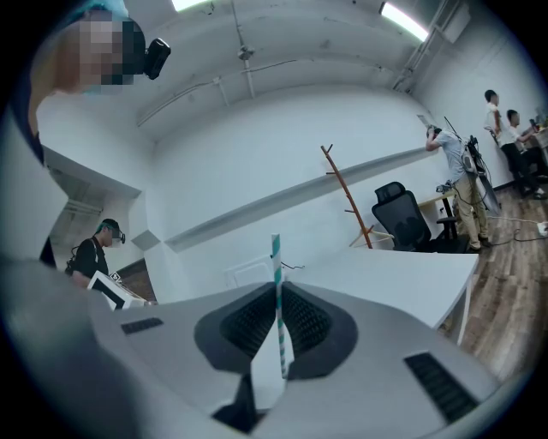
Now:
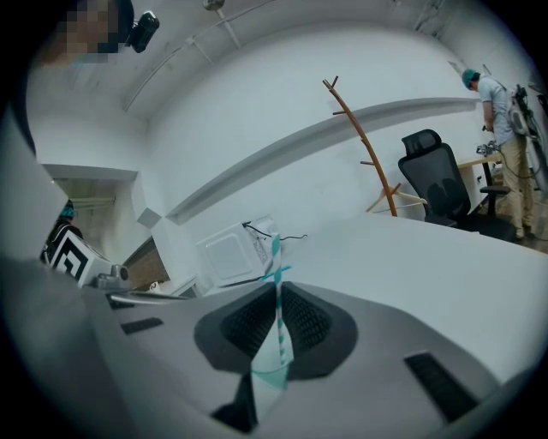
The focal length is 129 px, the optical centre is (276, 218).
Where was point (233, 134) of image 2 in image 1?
[245, 178]
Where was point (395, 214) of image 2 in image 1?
[371, 247]
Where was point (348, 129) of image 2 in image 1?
[334, 183]
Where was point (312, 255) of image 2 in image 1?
[316, 279]
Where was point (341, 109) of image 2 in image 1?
[332, 170]
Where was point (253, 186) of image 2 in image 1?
[257, 224]
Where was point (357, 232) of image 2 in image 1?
[345, 262]
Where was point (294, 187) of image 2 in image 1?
[292, 227]
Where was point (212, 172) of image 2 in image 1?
[223, 208]
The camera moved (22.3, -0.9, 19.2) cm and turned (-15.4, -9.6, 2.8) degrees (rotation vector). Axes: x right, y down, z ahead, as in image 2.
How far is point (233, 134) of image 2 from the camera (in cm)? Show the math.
Match in image 1: (245, 178)
Lens distortion: too large to triangulate
Depth ~ 93.6 cm
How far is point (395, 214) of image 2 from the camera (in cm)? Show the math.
Match in image 1: (371, 247)
Lens distortion: too large to triangulate
Depth ~ 64.1 cm
